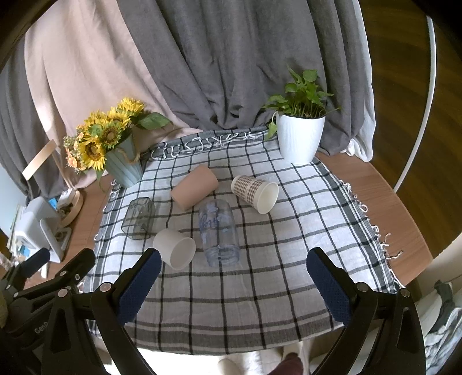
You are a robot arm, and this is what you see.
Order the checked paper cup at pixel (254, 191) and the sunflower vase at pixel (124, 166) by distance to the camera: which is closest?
the checked paper cup

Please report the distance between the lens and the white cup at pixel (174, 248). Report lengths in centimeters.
Somewhere near 29 cm.

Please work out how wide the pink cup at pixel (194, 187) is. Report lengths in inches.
Somewhere near 3 in.

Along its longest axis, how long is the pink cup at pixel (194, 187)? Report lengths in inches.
Estimated 4 in.

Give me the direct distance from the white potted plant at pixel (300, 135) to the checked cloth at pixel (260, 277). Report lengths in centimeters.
Roughly 35 cm in a straight line.

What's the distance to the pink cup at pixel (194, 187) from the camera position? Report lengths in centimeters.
I'd estimate 41 cm.

